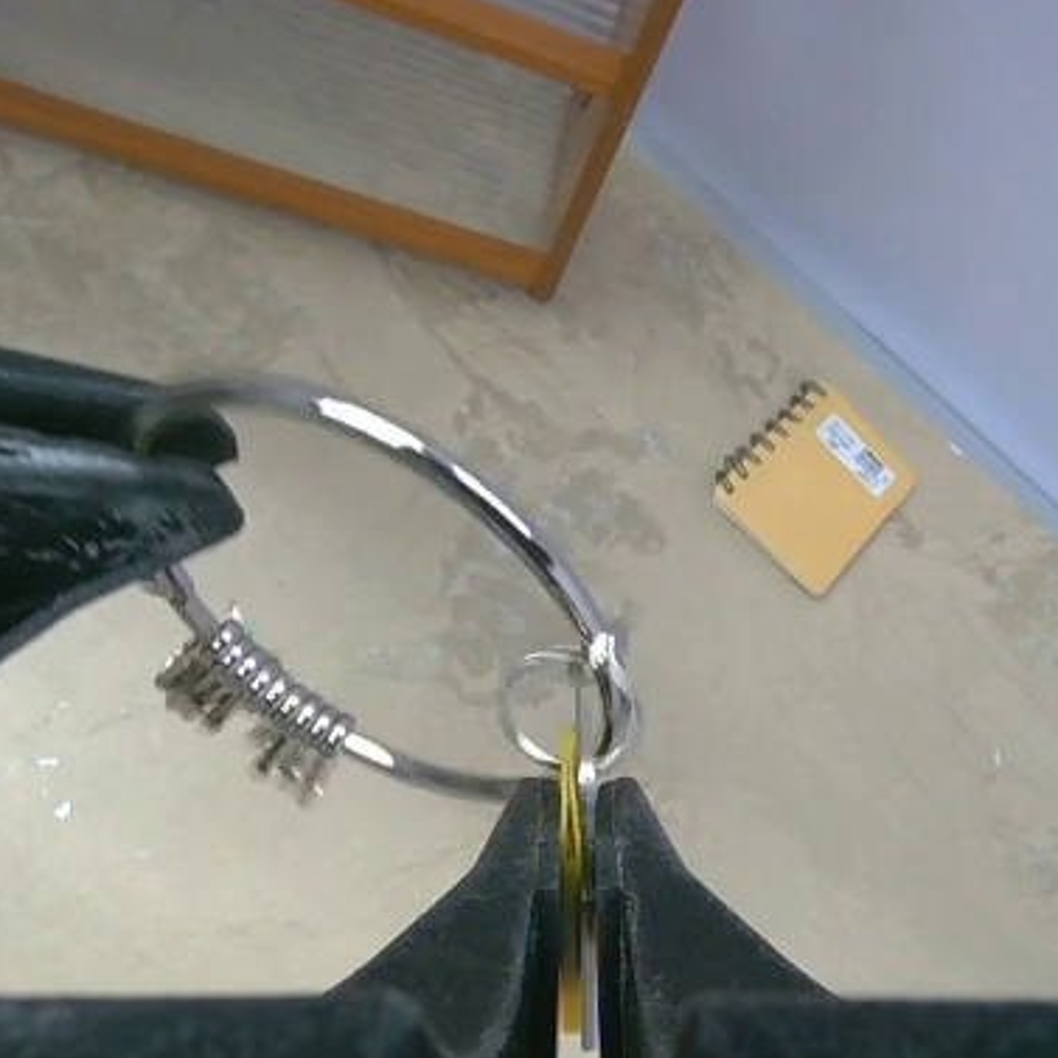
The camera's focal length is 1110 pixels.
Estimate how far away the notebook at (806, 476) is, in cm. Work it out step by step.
Real size ≈ 8.6 cm
Endpoints: (757, 429), (870, 538)
Size in pixels = √((870 − 757)² + (538 − 429)²) = 157 px
Distance = focal length × real size / size in pixels = 1110 × 8.6 / 157 = 60.8 cm
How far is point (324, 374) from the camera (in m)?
0.55
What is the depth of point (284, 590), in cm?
51.5
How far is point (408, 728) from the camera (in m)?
0.52
